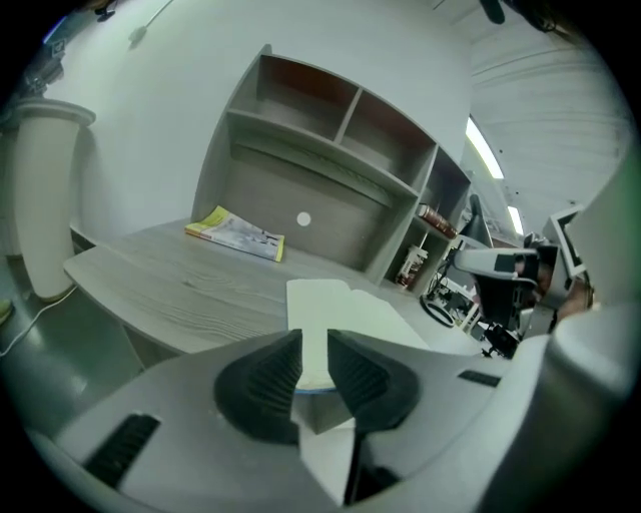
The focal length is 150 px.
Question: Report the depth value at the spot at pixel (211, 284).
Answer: 20.2 cm.

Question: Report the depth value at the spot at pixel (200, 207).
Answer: 35.4 cm.

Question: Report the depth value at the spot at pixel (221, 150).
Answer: 33.3 cm.

